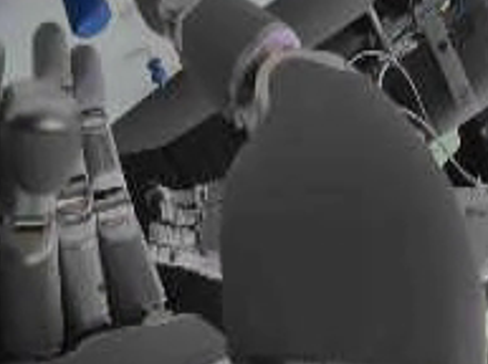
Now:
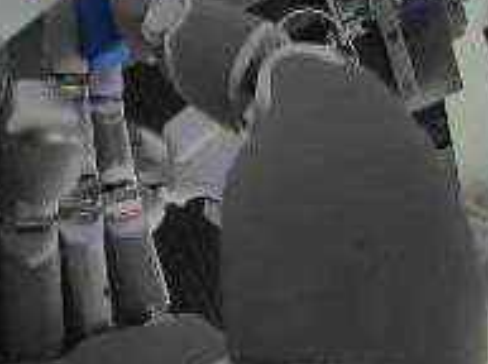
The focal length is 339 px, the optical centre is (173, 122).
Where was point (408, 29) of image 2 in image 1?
[456, 36]
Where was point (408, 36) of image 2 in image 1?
[457, 43]
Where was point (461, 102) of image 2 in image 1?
out of view
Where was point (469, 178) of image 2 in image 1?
out of view
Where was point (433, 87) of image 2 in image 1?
out of view
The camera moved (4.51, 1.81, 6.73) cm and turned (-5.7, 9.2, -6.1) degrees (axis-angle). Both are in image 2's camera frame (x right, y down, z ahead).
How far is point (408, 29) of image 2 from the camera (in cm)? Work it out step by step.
Same point in image 1: (456, 36)
Lens distortion: too large to triangulate
Depth ≈ 110.7 cm
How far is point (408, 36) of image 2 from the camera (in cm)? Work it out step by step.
Same point in image 1: (457, 43)
Lens distortion: too large to triangulate
Depth ≈ 110.7 cm
